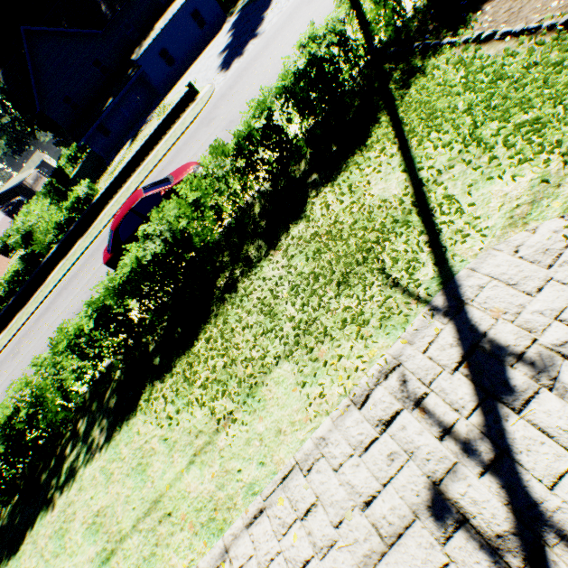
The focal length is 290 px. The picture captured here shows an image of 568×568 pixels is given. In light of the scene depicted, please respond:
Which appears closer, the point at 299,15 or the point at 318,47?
the point at 318,47

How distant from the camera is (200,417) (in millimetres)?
5501

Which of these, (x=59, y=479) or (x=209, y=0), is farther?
(x=209, y=0)

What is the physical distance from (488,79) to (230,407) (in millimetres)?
7553

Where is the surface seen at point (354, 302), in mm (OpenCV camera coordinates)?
(1151, 311, 4726)

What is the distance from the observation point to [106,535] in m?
5.48

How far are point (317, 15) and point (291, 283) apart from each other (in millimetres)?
14174

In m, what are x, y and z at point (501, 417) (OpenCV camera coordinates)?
(2.27, 1.39, 3.02)

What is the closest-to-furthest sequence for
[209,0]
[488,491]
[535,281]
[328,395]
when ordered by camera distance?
[488,491]
[535,281]
[328,395]
[209,0]

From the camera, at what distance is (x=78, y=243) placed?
1942cm

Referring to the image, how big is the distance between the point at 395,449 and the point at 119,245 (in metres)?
9.82

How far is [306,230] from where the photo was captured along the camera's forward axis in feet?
20.4

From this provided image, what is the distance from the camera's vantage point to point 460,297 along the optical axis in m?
3.82

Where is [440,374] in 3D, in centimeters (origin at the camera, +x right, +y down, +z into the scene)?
(190, 110, 353)

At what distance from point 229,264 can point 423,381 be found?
5147mm

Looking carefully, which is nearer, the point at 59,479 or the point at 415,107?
the point at 415,107

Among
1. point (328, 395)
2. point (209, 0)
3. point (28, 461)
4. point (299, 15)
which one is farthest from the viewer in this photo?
point (209, 0)

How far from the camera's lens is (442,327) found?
3.77 metres

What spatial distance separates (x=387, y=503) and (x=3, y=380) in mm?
19155

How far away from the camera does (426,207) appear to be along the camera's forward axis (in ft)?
15.6

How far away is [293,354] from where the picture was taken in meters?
4.94

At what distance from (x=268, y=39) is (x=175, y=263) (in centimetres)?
1597

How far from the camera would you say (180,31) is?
95.1 feet
